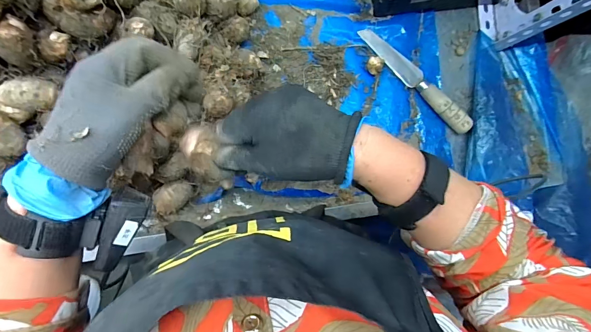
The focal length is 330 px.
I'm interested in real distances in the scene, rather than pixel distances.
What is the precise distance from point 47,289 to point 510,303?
1.106 feet

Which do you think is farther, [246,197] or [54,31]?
[246,197]

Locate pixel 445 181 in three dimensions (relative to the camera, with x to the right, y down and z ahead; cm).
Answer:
(11.8, 1.2, 26.2)

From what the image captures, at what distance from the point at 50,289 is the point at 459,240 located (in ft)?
1.023

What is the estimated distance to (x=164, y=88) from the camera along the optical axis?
0.253m

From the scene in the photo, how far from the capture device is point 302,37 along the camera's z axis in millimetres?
469

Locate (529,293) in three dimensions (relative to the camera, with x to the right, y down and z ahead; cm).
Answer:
(16.5, 9.0, 23.5)

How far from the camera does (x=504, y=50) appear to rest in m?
0.518

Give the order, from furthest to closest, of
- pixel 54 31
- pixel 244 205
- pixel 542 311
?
pixel 244 205
pixel 54 31
pixel 542 311

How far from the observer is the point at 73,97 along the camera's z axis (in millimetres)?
229

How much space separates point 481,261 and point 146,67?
0.303 m

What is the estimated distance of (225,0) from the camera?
39.9 cm

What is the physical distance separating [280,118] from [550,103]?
0.479 m

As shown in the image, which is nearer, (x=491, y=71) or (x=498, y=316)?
(x=498, y=316)

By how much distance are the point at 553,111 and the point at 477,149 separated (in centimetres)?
14.6

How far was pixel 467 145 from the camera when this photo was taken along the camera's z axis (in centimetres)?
49.2

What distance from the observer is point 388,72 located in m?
0.485

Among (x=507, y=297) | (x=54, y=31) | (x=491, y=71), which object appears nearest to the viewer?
(x=507, y=297)

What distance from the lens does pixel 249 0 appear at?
1.430 ft

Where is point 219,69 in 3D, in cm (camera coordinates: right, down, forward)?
(-9.5, -11.9, 41.2)

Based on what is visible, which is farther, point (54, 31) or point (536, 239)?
point (54, 31)

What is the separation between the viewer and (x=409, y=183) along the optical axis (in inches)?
10.00

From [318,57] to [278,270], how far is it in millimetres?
360
